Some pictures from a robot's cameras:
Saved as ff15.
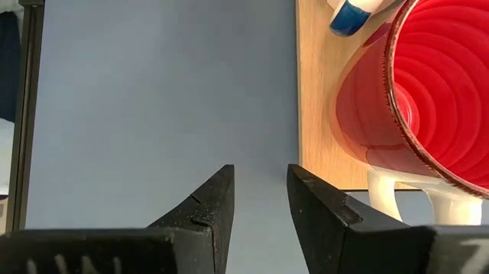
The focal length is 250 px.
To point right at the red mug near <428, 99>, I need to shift 0.101 m right and 0.026 m up.
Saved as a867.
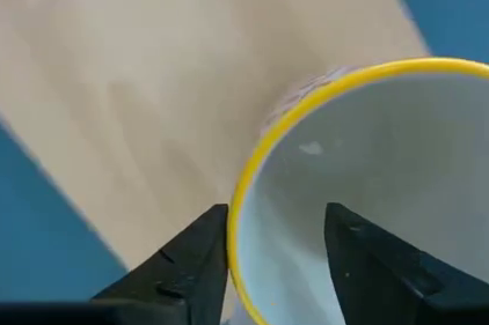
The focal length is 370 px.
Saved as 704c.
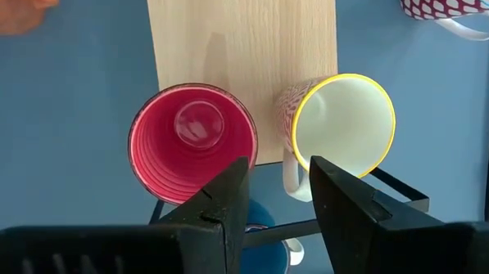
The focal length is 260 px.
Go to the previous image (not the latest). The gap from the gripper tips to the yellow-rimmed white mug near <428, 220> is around 0.055 m.
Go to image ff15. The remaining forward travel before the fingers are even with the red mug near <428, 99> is 0.050 m.
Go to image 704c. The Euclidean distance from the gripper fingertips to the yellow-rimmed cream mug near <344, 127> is 0.146 m.
